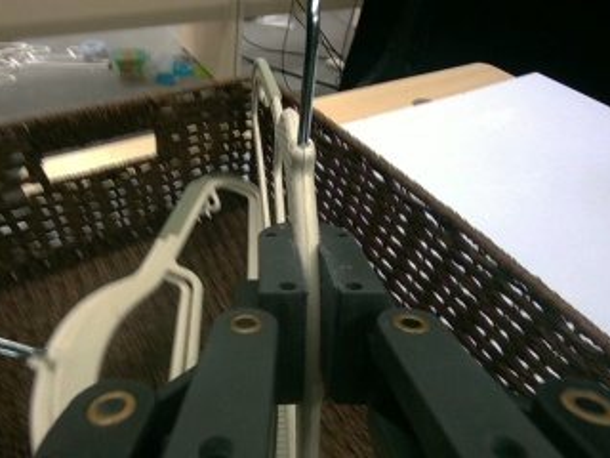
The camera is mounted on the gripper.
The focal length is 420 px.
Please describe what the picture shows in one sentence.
A dark gripper holds a cream-coloured hanger above a brown woven basket that contains other hangers, with a white sheet on a wooden surface beside it.
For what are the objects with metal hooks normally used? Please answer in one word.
Hanging
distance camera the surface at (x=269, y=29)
2.284 meters.
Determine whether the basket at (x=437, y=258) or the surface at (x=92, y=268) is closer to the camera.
The basket at (x=437, y=258).
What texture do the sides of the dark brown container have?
The sides have a woven, wicker-like texture with small gaps.
